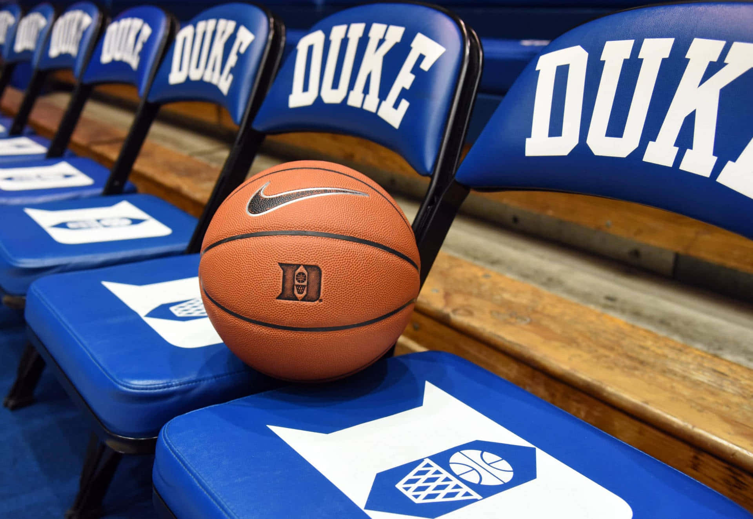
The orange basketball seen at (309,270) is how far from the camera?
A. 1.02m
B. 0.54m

A

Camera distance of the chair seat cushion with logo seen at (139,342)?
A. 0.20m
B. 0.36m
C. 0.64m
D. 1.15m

D

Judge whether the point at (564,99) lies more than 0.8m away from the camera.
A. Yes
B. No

A

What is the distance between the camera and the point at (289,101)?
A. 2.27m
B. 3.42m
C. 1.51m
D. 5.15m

C

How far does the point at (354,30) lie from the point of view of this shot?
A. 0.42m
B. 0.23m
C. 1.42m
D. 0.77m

C

